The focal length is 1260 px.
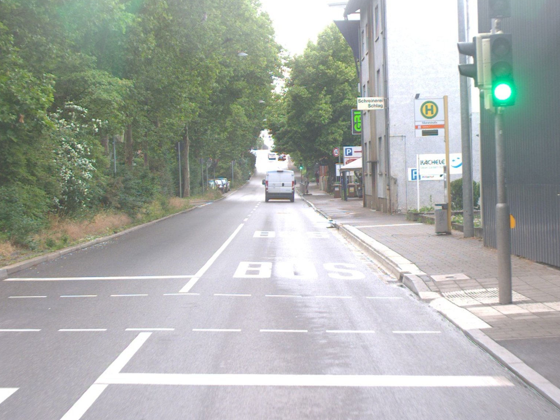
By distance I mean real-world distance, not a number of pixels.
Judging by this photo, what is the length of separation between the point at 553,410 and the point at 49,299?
9.64 metres

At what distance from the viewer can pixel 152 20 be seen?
128 feet

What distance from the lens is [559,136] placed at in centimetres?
1939

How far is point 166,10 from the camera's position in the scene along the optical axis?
39121 millimetres

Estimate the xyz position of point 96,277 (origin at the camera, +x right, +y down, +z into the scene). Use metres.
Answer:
(-3.01, 1.10, 20.71)

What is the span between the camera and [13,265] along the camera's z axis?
866 inches

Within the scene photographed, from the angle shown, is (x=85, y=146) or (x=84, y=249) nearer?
(x=84, y=249)

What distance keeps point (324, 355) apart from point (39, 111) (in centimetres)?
1609

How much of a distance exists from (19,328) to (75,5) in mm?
18406

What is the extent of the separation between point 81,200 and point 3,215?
306 inches

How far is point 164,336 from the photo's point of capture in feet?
42.0

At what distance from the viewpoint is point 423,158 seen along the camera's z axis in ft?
164

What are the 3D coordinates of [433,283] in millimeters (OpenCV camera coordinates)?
(2201, 1056, 18132)

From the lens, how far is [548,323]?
1318 centimetres

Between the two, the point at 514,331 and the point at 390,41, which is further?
the point at 390,41

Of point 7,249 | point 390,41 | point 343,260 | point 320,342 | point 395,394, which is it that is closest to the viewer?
point 395,394

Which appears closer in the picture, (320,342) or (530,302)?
(320,342)

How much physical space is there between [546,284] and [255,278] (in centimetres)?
520

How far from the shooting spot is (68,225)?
1163 inches

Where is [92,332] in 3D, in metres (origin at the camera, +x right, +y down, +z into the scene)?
(-1.94, 1.26, 13.11)

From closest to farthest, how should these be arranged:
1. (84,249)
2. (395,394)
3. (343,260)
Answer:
(395,394)
(343,260)
(84,249)

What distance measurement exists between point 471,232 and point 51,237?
33.6 feet

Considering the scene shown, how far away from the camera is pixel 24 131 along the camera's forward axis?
1024 inches
